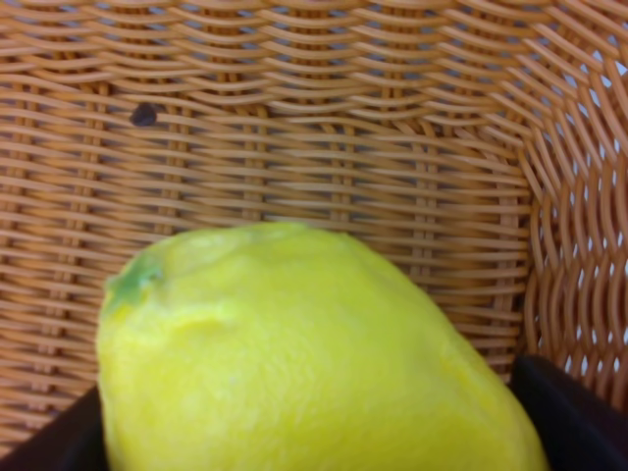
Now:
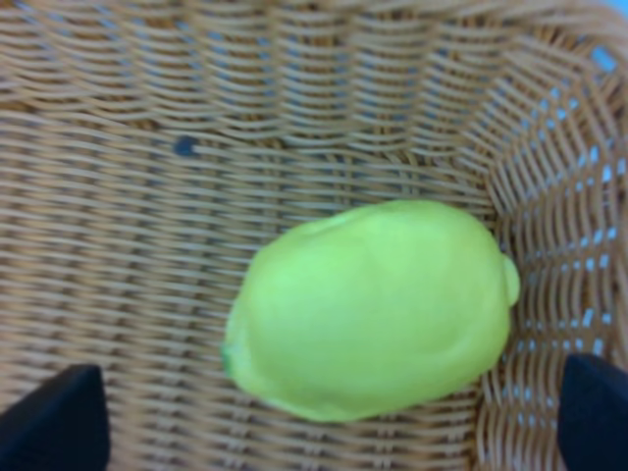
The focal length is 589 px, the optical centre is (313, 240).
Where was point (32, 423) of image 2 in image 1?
on the gripper
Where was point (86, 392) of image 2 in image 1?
on the gripper
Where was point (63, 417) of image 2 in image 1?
on the gripper
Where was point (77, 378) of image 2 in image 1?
on the gripper
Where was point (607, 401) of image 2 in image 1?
on the gripper
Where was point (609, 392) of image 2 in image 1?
on the gripper
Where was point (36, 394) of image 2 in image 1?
on the gripper
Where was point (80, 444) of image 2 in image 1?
on the gripper
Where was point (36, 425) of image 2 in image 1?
on the gripper
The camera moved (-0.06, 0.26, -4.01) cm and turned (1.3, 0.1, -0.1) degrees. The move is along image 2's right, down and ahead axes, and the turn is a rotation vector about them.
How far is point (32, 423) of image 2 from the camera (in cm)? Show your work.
Same point in image 1: it moves with the camera, so can't triangulate
Depth ≈ 9.2 cm
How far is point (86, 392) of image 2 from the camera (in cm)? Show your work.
Same point in image 1: it moves with the camera, so can't triangulate
Depth ≈ 10.9 cm
